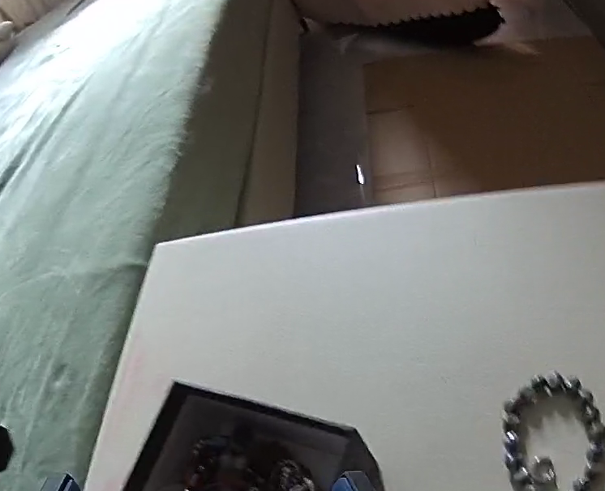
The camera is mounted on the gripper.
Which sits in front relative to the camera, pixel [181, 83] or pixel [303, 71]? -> That's pixel [181, 83].
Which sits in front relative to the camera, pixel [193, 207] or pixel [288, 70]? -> That's pixel [193, 207].
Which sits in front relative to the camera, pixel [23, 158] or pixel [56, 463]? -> That's pixel [56, 463].
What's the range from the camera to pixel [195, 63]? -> Looks like 66.0 centimeters.
